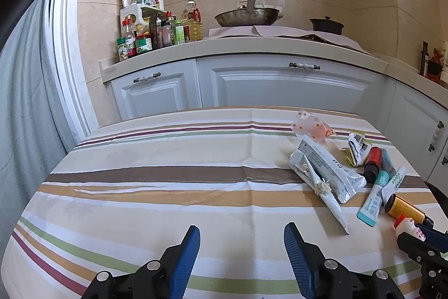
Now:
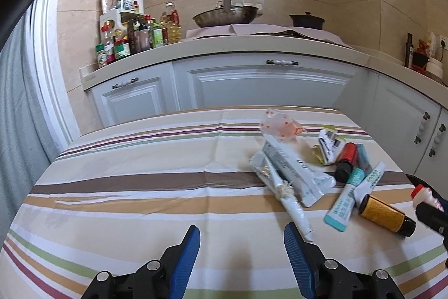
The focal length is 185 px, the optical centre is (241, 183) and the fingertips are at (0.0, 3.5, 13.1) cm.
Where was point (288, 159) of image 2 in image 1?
[324, 158]
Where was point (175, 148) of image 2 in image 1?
[207, 143]
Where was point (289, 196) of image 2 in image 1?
[328, 192]
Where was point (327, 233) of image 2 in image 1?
[360, 227]
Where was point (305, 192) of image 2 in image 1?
[341, 190]
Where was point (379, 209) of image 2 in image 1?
[404, 208]
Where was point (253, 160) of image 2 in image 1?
[292, 158]
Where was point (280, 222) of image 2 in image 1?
[320, 216]
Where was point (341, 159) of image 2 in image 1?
[369, 161]
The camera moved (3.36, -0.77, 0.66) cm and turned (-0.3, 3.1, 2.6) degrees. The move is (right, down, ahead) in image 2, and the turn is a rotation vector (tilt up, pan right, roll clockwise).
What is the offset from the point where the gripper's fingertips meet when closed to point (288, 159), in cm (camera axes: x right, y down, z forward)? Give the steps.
Match in image 1: (324, 158)
Lens distortion: too large to triangulate
Estimated depth ≈ 19.7 cm
Right of the camera = (x − centre x) × depth ÷ focal length = (288 − 241) × 19.7 ÷ 185 = 5.0 cm
Down from the camera = (y − centre y) × depth ÷ focal length = (159 − 183) × 19.7 ÷ 185 = -2.6 cm
Offset = (right, down, depth) − fingertips = (5.0, -2.6, 19.7) − (0.0, 3.5, 13.1) = (5.0, -6.1, 6.6) cm
Would the fingertips close on that exact spot? no
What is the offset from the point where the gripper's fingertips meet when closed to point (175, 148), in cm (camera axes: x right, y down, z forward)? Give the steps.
Match in image 1: (207, 143)
Lens distortion: too large to triangulate
Estimated depth ≈ 26.7 cm
Right of the camera ≈ -10.1 cm
Down from the camera ≈ -5.2 cm
Offset = (right, down, depth) − fingertips = (-10.1, -5.2, 26.7) − (0.0, 3.5, 13.1) = (-10.1, -8.7, 13.6) cm
Would the fingertips close on that exact spot? no
